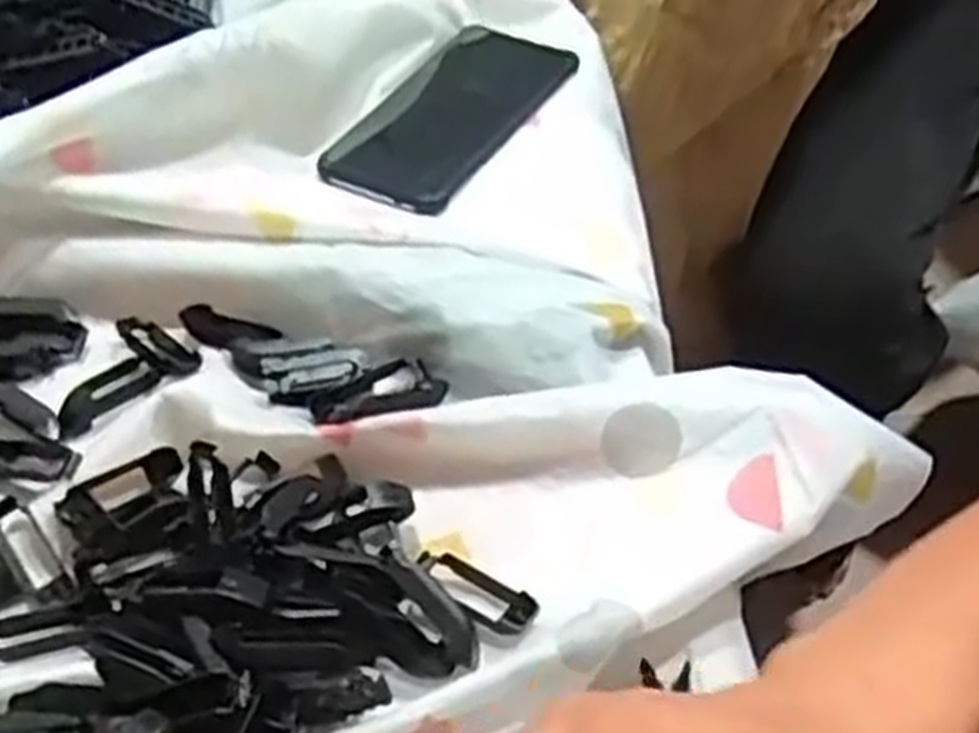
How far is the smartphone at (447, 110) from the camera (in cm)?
64.6
